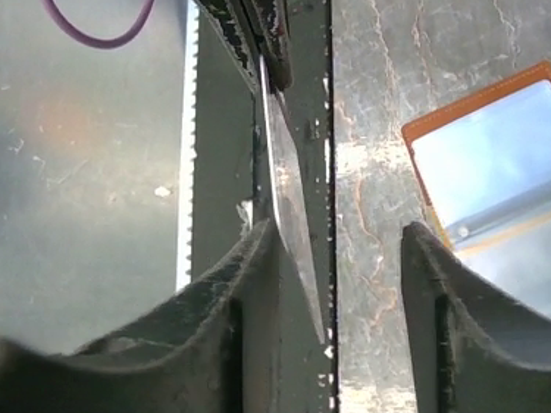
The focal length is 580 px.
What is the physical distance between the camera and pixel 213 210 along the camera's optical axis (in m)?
0.443

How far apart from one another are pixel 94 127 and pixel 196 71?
111 millimetres

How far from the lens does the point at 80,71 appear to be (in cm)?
53.7

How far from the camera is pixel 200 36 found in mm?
474

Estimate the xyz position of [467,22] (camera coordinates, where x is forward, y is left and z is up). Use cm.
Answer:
(36.7, -12.9, 12.4)

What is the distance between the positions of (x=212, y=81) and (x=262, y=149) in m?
0.078

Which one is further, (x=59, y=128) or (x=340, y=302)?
(x=59, y=128)

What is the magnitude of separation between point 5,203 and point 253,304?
0.516 metres

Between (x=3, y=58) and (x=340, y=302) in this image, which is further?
(x=3, y=58)

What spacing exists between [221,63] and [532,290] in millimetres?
286

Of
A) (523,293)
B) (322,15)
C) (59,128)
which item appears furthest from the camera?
(59,128)

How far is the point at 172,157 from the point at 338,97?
14.6cm

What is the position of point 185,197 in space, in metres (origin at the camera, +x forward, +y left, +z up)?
(0.458, 0.068, 0.008)

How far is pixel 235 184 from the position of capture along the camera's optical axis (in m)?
0.436

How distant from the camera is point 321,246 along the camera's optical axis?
1.311 feet

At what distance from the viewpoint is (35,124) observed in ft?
1.819

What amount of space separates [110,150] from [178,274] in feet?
0.425

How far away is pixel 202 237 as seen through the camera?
44.5cm

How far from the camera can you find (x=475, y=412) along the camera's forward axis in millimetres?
66

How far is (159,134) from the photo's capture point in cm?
48.0

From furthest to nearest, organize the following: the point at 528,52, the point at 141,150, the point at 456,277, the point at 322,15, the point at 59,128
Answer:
the point at 59,128
the point at 141,150
the point at 322,15
the point at 528,52
the point at 456,277

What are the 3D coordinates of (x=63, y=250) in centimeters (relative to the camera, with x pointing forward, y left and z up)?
(51.3, 17.7, -3.6)

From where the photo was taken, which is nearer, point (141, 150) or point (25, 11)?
point (141, 150)
